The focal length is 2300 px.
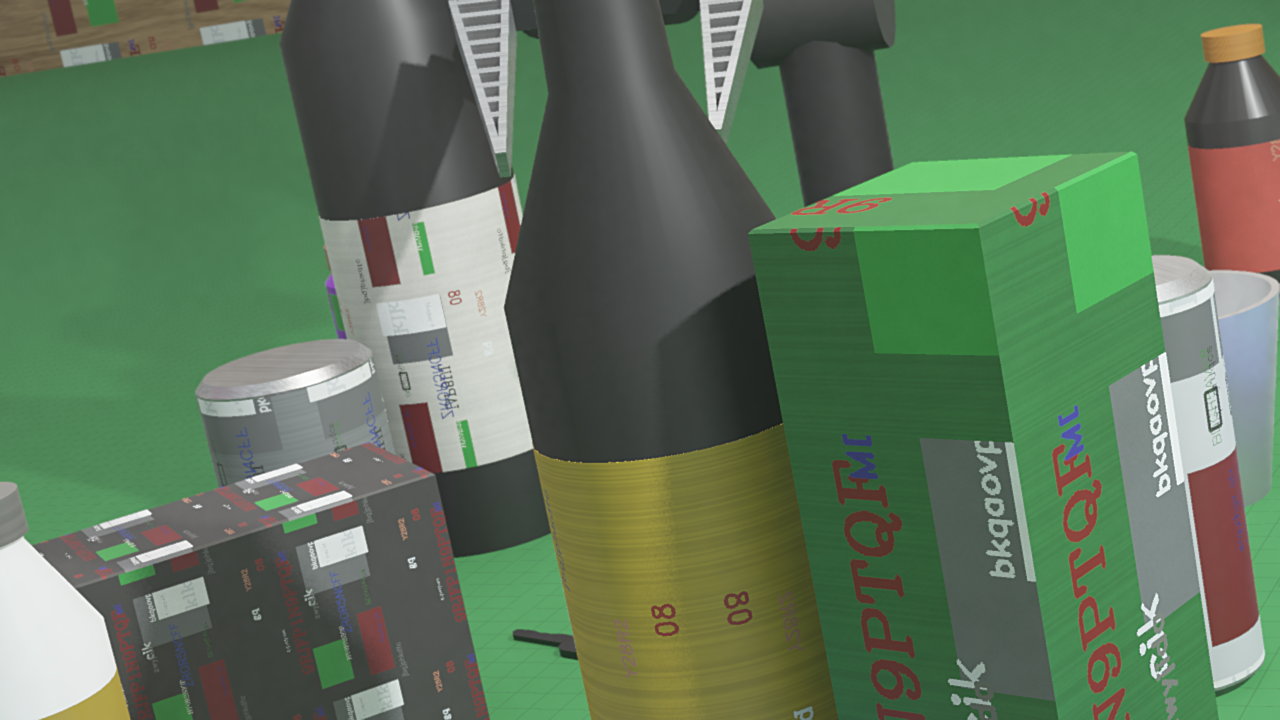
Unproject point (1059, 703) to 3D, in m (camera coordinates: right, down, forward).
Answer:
(0.092, 0.075, 0.503)

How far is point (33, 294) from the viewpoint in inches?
77.64

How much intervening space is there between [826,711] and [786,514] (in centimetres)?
5.3

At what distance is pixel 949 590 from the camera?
1.682 feet

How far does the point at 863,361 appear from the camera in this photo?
50.9 cm

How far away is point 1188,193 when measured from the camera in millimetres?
1455

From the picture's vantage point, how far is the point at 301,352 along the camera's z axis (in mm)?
959

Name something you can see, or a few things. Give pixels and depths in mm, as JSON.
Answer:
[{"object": "bottle", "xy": [1237, 153], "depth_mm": 1152}]

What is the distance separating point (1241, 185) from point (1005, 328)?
71.2cm

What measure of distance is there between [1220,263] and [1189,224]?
0.650 feet

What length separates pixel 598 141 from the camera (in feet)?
1.816

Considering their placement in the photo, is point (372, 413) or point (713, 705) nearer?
point (713, 705)

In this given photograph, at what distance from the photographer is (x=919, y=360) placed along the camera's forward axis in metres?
0.498

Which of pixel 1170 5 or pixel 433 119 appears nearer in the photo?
pixel 433 119

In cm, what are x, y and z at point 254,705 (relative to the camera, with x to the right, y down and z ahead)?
(-12.7, 11.4, 75.7)

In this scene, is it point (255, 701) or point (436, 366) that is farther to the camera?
point (436, 366)

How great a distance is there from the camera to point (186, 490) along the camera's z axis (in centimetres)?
122.0

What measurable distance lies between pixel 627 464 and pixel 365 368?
396 millimetres
